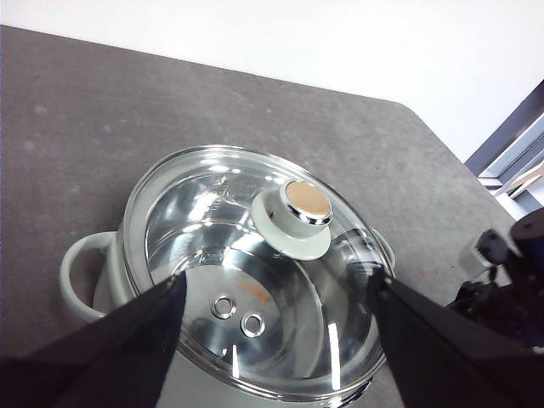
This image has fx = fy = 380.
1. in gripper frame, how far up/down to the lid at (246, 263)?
131 mm down
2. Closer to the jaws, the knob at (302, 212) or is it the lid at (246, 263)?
knob
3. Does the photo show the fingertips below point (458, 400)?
no
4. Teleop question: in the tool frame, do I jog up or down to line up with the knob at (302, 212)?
down
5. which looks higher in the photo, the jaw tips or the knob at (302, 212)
the knob at (302, 212)
